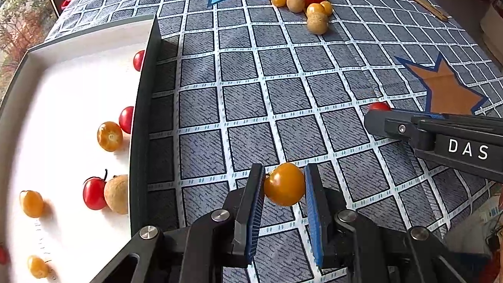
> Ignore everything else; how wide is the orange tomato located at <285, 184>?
2.1 centimetres.
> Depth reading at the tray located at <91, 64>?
19.8 centimetres.
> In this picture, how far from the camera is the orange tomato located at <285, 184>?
10.7 centimetres.
